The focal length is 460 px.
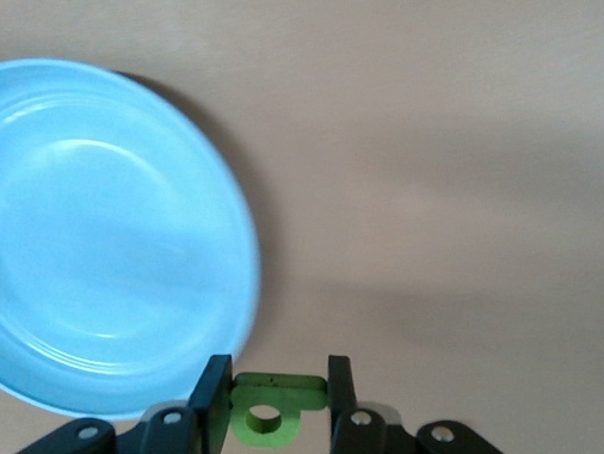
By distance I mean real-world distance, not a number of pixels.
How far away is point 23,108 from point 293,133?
0.457 feet

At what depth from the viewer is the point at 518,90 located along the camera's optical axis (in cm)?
22.1

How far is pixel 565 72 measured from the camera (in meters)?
0.22

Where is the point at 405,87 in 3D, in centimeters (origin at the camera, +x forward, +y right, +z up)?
(22.5, 5.1, 6.8)

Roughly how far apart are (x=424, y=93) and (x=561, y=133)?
0.231 feet

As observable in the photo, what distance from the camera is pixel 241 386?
14.8cm

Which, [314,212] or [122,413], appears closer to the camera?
[314,212]

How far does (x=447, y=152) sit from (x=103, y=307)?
8.31 inches

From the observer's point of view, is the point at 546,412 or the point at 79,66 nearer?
the point at 79,66

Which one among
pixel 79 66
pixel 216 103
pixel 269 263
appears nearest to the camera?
pixel 79 66

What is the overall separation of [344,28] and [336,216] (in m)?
0.09

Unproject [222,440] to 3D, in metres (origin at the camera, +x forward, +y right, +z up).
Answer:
(0.144, -0.025, -0.066)

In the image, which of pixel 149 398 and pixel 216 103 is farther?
pixel 149 398

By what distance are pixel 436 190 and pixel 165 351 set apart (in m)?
0.18

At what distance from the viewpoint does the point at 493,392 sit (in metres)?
0.27

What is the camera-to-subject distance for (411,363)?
0.886 ft

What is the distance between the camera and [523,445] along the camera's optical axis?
0.28m

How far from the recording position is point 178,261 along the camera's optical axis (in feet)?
0.84

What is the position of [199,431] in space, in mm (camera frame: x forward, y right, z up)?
(121, -27, -53)

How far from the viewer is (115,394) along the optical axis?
0.903 ft

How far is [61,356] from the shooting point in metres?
0.28

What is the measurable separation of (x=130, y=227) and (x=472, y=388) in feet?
0.71

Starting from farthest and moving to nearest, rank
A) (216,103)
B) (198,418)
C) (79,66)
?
(216,103) → (79,66) → (198,418)
